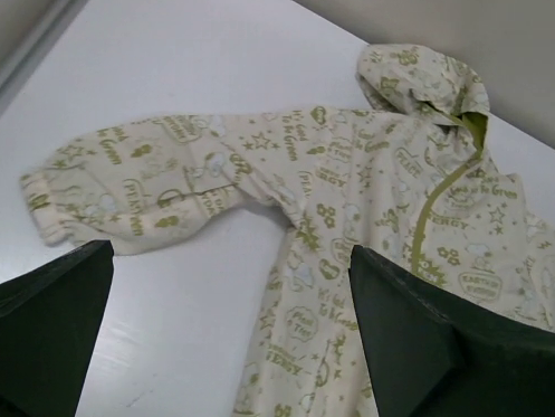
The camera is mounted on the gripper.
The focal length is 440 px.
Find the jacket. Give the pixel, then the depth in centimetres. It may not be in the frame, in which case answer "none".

(336, 223), 57.1 cm

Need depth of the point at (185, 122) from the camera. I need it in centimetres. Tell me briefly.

54.4 cm, roughly.

